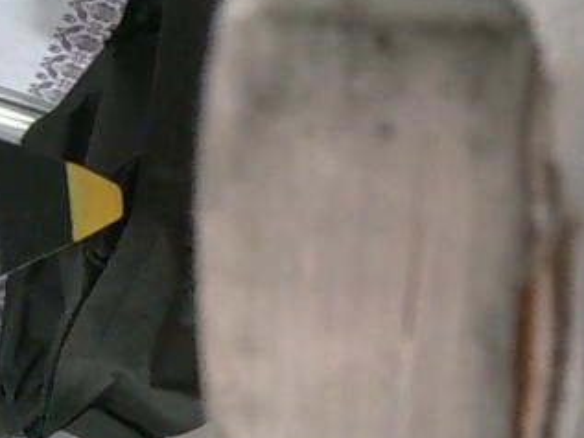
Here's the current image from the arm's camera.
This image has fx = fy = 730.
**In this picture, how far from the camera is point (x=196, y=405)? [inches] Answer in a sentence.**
The depth of point (x=196, y=405) is 17.0 in.

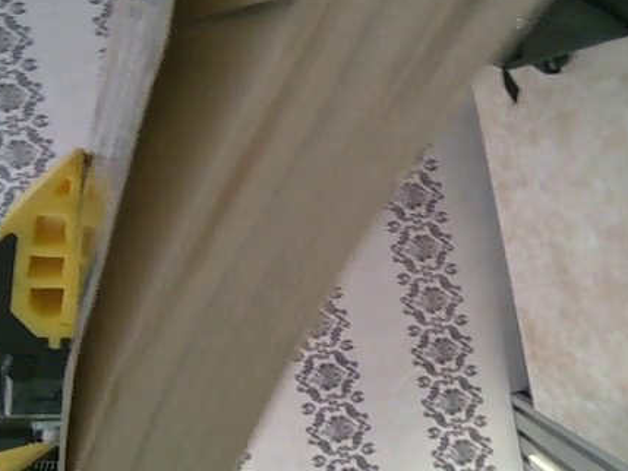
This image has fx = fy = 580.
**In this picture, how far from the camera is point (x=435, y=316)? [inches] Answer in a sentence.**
The depth of point (x=435, y=316) is 25.1 in.

